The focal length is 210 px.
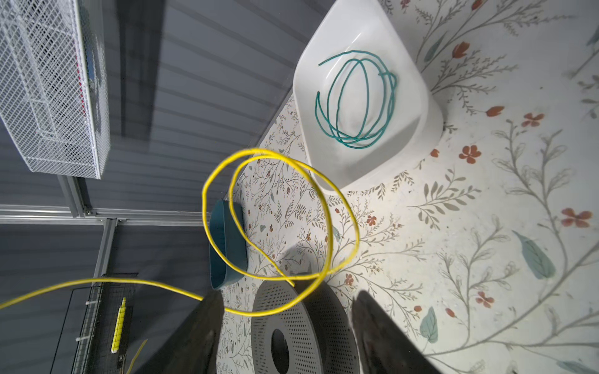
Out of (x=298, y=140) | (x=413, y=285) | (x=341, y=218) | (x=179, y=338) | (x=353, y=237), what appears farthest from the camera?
(x=298, y=140)

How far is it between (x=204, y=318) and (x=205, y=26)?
0.463 meters

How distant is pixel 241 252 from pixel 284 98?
1.362 ft

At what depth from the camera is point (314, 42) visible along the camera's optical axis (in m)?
0.334

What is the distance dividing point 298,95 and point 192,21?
0.232 meters

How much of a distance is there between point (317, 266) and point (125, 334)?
0.603 meters

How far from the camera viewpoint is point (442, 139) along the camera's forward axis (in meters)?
0.225

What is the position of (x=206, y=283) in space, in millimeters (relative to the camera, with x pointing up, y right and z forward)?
(-395, -345, 877)

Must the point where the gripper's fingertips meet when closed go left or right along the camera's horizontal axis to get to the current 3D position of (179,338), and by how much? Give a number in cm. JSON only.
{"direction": "left", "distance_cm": 3.3}

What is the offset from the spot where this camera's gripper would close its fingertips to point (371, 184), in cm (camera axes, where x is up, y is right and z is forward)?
(4.8, 10.4, 16.6)

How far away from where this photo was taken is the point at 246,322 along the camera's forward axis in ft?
1.856

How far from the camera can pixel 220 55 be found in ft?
1.435

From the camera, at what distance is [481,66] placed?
204 mm

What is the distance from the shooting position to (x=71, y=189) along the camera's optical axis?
0.632 metres

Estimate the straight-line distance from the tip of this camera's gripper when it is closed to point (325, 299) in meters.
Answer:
0.273

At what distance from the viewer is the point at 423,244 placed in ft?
0.755

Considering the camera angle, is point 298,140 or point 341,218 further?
point 298,140

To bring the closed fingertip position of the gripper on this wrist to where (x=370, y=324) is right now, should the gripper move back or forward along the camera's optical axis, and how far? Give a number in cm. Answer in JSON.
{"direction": "back", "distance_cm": 1.9}

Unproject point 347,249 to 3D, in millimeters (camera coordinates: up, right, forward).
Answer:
(-95, 88, 316)

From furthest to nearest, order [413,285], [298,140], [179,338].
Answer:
1. [298,140]
2. [413,285]
3. [179,338]

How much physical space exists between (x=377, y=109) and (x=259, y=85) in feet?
1.055

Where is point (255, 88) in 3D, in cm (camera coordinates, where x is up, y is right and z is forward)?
(21.8, -8.1, 51.8)

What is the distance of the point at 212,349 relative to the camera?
8.2 cm

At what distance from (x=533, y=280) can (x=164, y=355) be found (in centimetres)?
25.0

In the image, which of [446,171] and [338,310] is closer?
[446,171]

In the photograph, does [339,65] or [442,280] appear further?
[339,65]

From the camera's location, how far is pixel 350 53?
0.330m
